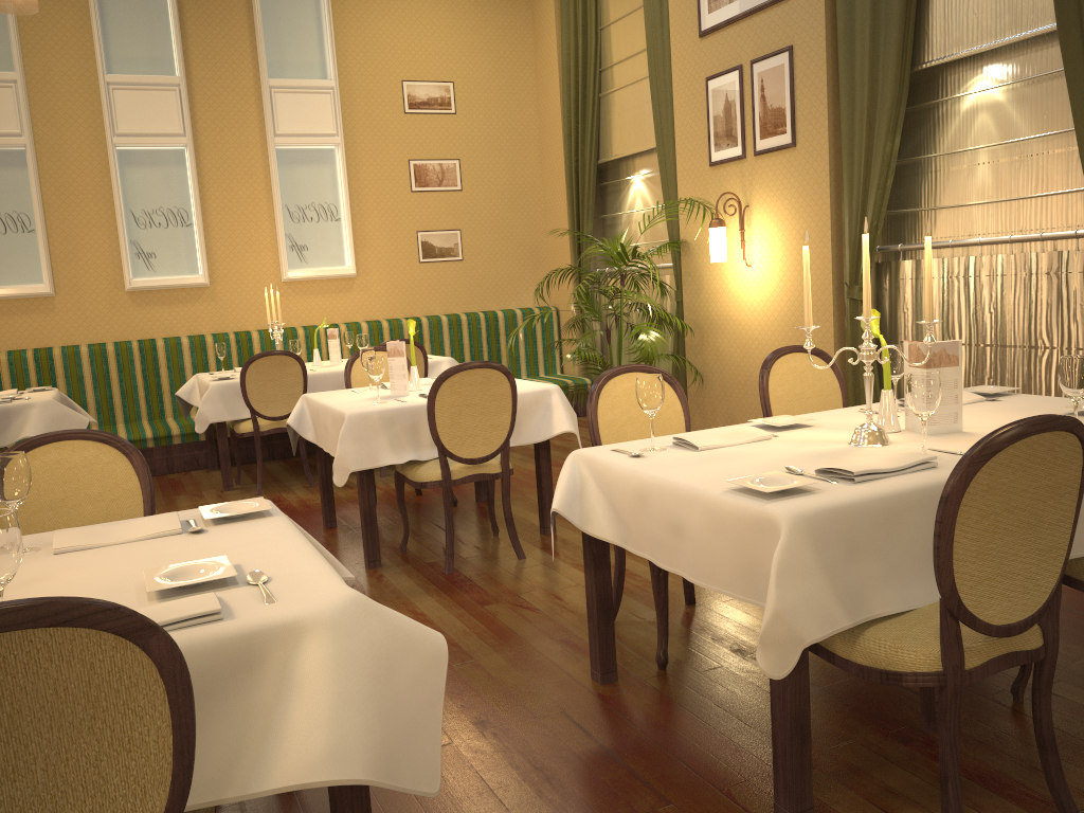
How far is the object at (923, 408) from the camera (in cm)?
244.6
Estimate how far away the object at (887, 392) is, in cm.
290.1
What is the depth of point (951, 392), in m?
2.757
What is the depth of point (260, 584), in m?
1.732
